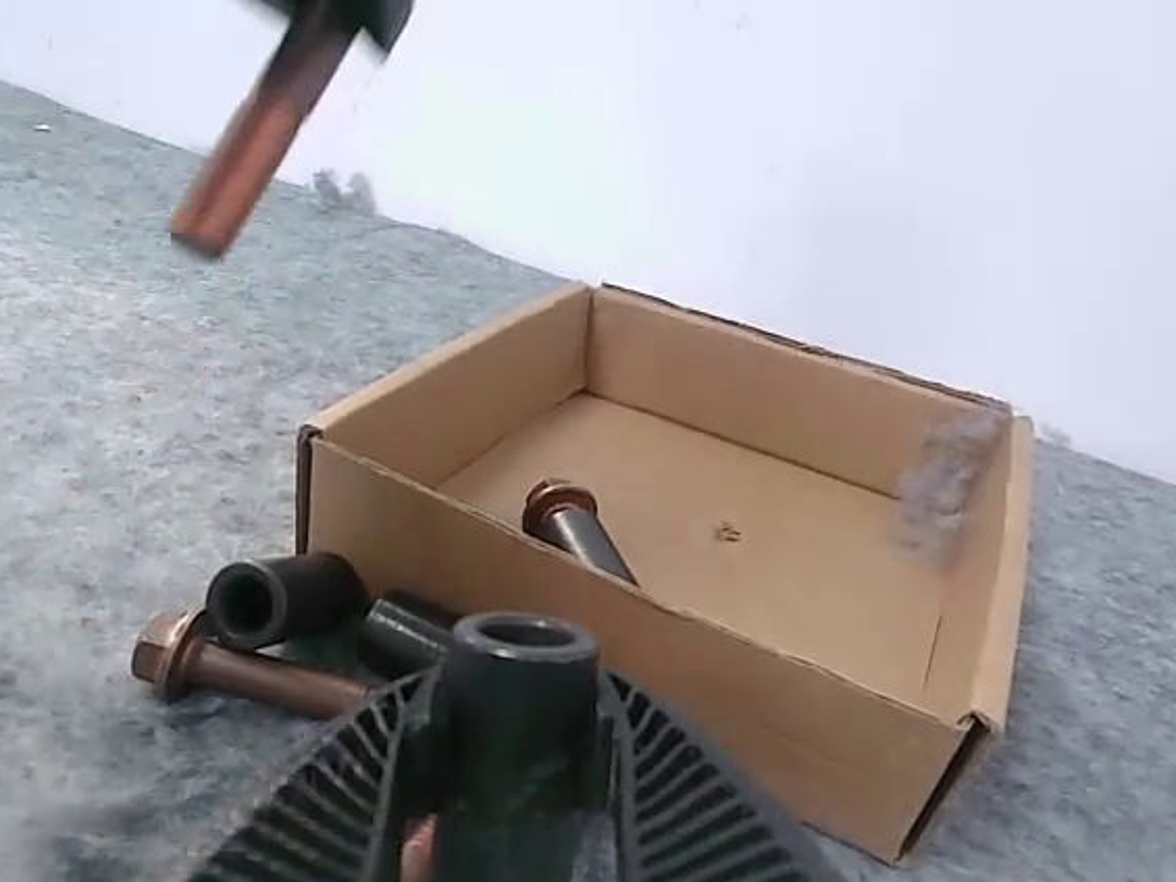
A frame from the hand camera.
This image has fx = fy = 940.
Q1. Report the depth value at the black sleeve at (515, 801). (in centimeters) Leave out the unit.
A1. 11.1

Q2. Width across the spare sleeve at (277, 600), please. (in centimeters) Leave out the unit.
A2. 1.7

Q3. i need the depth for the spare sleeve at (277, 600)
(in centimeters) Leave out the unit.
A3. 18.8

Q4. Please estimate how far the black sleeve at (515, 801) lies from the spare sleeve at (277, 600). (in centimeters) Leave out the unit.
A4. 9.5

